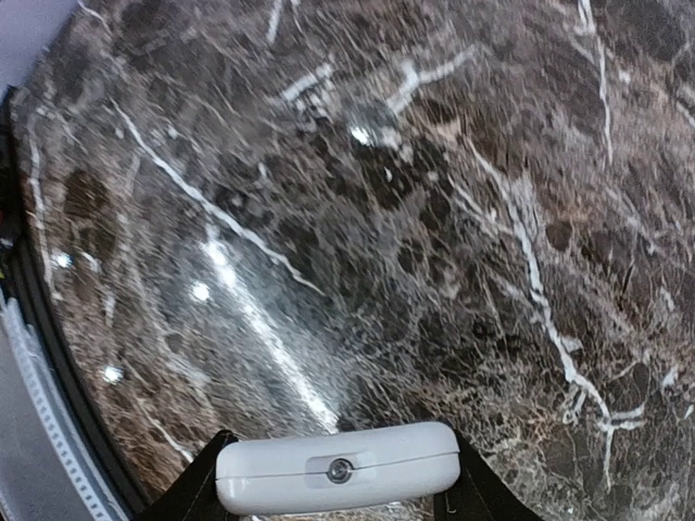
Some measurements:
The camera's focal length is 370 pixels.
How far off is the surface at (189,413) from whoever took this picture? 241mm
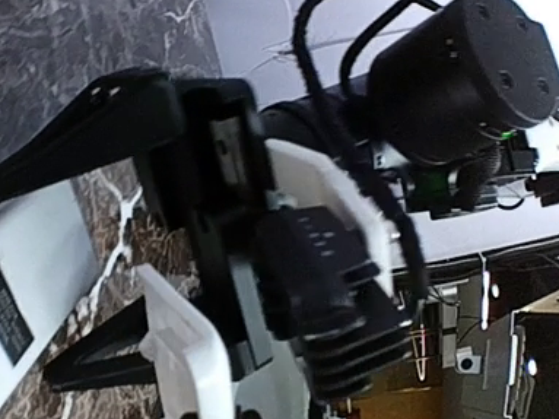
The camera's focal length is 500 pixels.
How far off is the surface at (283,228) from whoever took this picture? 129mm
